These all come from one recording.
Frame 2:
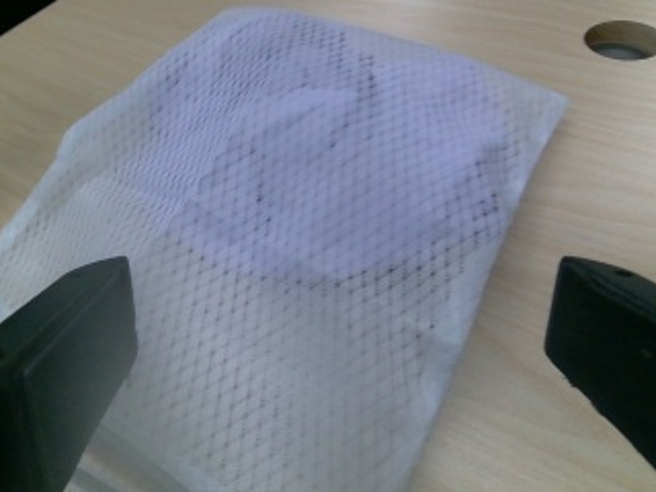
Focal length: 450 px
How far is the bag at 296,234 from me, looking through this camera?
Depth: 22.8 cm.
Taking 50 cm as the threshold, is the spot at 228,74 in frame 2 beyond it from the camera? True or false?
False.
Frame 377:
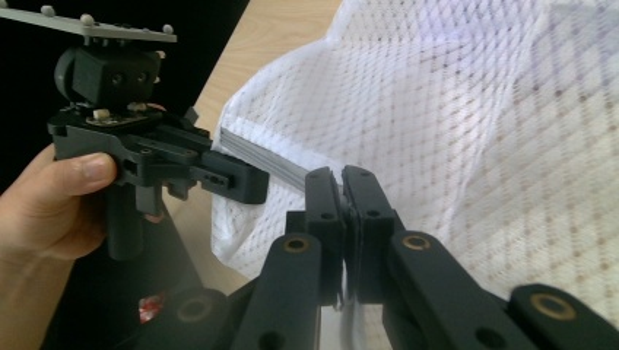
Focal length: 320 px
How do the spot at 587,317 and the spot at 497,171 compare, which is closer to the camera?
The spot at 587,317, it seems.
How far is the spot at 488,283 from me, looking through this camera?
12.4 cm from the camera.
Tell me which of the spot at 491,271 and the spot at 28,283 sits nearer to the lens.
Should be the spot at 491,271.
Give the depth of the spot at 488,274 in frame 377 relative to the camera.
I'd estimate 12.5 cm.
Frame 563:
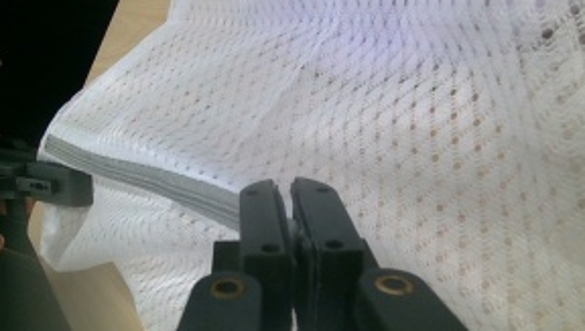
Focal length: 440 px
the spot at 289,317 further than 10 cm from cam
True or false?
False.
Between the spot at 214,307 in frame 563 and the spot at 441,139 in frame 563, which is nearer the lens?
Going with the spot at 214,307 in frame 563.
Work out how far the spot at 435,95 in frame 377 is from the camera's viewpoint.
That's 16.8 cm.
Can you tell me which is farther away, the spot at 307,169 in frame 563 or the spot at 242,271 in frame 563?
That would be the spot at 307,169 in frame 563.
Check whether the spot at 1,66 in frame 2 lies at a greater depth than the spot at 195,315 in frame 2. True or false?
True.
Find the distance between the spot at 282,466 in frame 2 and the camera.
About 17.8 cm from the camera.
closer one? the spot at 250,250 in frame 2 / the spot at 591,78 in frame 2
That would be the spot at 250,250 in frame 2.
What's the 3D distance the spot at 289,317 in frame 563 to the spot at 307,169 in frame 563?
Close to 10.5 cm.
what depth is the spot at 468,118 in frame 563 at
That's 15.2 cm.
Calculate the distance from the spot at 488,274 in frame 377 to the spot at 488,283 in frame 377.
Straight line: 0.3 cm.
